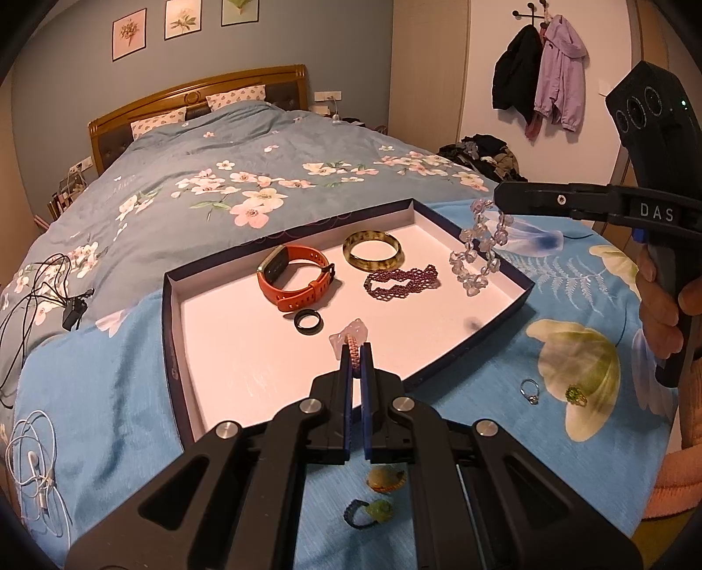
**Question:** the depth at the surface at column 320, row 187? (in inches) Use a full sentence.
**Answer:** The surface at column 320, row 187 lies at roughly 23.8 inches from the camera.

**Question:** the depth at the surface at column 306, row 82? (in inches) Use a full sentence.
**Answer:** The surface at column 306, row 82 lies at roughly 69.7 inches from the camera.

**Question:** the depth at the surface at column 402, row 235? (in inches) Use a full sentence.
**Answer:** The surface at column 402, row 235 lies at roughly 12.5 inches from the camera.

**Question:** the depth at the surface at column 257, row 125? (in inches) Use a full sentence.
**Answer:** The surface at column 257, row 125 lies at roughly 52.2 inches from the camera.

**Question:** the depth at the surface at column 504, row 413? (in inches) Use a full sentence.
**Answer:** The surface at column 504, row 413 lies at roughly 6.1 inches from the camera.

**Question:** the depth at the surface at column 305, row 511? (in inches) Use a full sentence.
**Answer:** The surface at column 305, row 511 lies at roughly 4.4 inches from the camera.

